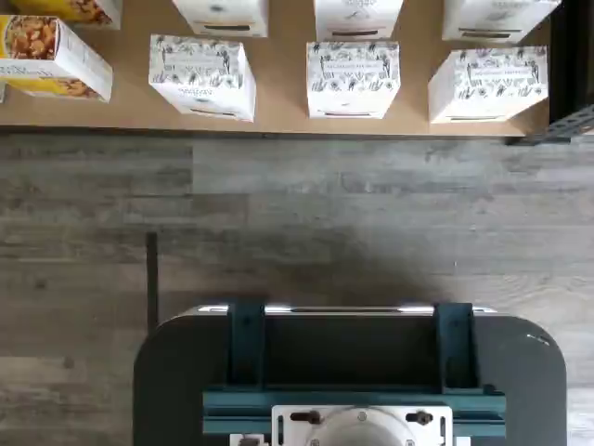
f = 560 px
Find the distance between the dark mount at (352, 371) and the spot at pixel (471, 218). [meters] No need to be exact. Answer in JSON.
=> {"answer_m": 0.44}
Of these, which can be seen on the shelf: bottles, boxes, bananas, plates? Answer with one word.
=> Boxes
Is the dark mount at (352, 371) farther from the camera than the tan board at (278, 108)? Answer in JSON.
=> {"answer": false}
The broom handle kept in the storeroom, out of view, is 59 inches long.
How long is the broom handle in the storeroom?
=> 59 inches
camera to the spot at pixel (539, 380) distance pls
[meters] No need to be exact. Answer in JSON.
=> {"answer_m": 0.65}
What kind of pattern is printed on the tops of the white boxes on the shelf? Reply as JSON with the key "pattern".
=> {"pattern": "grey plant-like drawings"}
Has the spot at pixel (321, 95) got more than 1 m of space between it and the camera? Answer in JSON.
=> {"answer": false}
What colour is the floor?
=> The floor is greyish brown.
